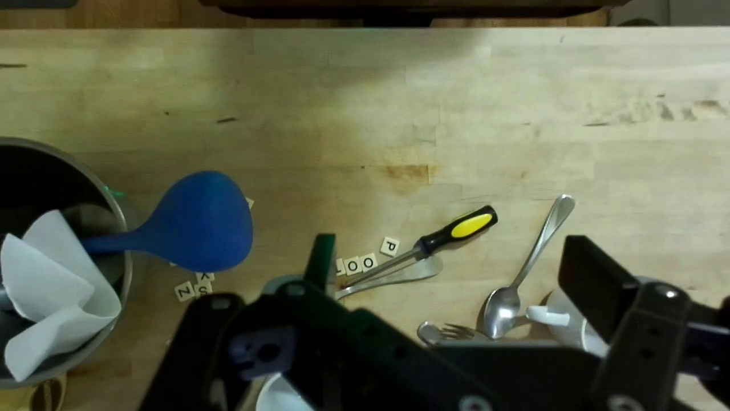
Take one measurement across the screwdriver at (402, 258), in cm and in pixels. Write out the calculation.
Physical size ≈ 19.1 cm
Edges: (347, 286), (495, 212)
Size in pixels = √((495 − 347)² + (286 − 212)²) = 165 px
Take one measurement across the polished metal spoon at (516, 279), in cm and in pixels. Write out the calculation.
Physical size ≈ 18.8 cm
Edges: (488, 336), (559, 196)
Size in pixels = √((559 − 488)² + (336 − 196)²) = 157 px
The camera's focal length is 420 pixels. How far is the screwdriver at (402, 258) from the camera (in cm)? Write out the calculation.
Depth = focal length × physical size ÷ size in pixels = 420 × 19.1 ÷ 165 = 48.6 cm
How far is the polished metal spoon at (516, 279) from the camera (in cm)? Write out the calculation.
Depth = focal length × physical size ÷ size in pixels = 420 × 18.8 ÷ 157 = 50.3 cm
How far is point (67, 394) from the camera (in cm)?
47.8
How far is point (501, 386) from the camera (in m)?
0.084
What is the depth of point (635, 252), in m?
0.513
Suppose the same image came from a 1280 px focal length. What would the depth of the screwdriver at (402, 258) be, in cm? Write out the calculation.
Depth = focal length × physical size ÷ size in pixels = 1280 × 19.1 ÷ 165 = 148.2 cm
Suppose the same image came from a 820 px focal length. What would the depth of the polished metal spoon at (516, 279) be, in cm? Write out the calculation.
Depth = focal length × physical size ÷ size in pixels = 820 × 18.8 ÷ 157 = 98.2 cm
